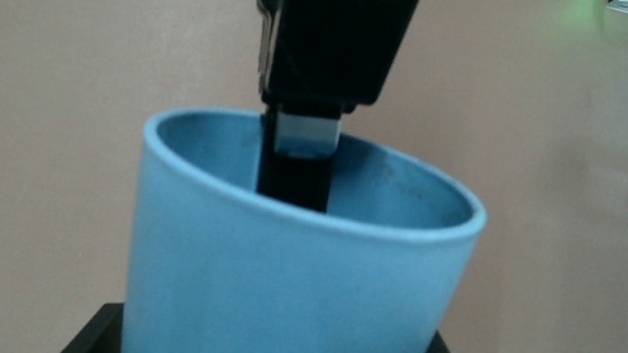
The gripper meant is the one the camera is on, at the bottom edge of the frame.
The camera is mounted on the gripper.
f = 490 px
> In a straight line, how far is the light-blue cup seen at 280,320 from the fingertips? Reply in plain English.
From the end effector fingertips to the light-blue cup seen at 280,320 it is 0.079 m.
